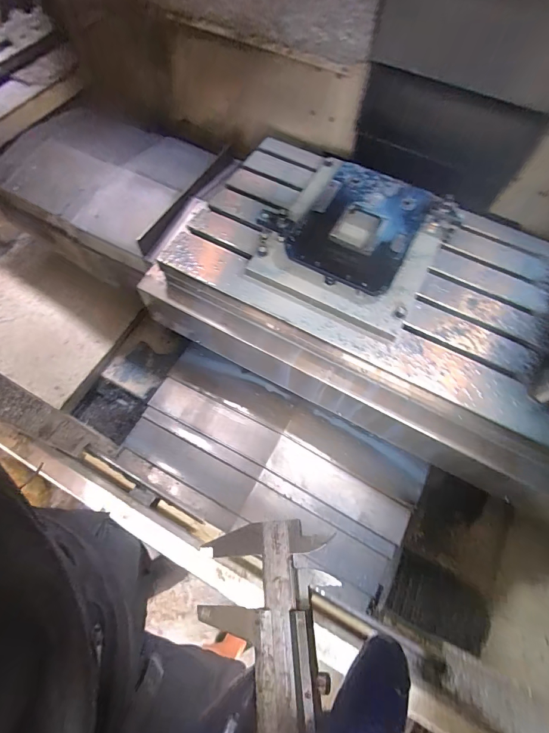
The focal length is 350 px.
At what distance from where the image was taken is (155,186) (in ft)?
3.82

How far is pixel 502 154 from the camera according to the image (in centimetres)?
126.8

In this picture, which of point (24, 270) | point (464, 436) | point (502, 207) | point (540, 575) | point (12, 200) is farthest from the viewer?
point (24, 270)

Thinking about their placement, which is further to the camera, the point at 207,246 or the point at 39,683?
the point at 207,246

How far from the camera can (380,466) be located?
1.02 metres

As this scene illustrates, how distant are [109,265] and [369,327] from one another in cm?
92.2

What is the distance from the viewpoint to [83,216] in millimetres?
1123

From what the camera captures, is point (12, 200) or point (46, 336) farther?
point (46, 336)

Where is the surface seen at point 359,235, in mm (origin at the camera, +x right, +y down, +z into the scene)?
(216, -333, 907)

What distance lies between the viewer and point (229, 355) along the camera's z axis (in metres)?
1.03

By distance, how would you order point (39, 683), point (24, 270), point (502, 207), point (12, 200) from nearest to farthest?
point (39, 683), point (12, 200), point (502, 207), point (24, 270)

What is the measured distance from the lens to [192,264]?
89.3 centimetres

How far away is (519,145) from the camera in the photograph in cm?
121.5

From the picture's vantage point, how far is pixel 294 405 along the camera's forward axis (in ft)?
3.51

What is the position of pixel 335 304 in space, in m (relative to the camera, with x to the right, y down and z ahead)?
(0.141, -0.143, 0.823)

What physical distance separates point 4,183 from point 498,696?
1771 mm

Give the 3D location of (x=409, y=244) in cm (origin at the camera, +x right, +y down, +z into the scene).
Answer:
(32.9, -29.6, 86.4)

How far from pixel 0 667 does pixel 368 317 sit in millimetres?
759

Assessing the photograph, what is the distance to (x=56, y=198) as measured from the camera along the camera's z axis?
1162 mm

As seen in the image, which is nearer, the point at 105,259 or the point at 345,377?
the point at 345,377

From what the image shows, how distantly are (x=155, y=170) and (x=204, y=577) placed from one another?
1.20 meters

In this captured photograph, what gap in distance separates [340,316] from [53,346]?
3.660ft

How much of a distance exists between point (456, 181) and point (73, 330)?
1.61 m
